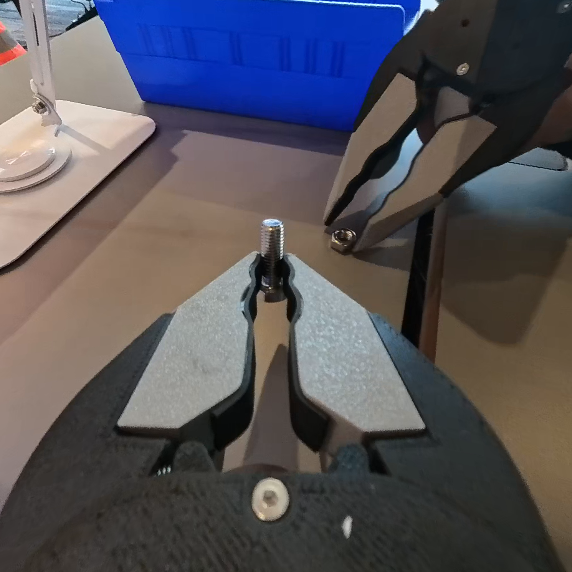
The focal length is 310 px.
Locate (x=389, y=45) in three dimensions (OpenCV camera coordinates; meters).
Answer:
(0.080, -0.186, 0.242)

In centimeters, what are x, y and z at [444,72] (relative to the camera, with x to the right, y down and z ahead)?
(8.9, -12.0, 17.7)

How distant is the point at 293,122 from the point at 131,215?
19.1 centimetres

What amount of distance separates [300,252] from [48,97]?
306 millimetres

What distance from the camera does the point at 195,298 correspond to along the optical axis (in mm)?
101

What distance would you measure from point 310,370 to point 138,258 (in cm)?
19.1

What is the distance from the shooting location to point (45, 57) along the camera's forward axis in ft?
0.864

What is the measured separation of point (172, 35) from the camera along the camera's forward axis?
280 millimetres

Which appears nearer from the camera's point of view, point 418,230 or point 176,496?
point 176,496

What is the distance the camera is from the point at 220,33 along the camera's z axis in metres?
0.267

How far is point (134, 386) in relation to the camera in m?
0.071

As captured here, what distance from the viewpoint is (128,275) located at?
0.215 m

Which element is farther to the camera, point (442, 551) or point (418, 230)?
point (418, 230)

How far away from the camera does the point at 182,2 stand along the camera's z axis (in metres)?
0.254

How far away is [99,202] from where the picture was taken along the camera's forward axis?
259 millimetres

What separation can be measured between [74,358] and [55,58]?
488mm

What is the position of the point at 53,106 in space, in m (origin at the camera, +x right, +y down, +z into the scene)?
(-0.238, -0.184, 0.307)

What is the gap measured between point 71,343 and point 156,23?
288 mm

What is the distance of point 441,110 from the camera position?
0.203m

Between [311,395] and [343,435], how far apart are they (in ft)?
0.034
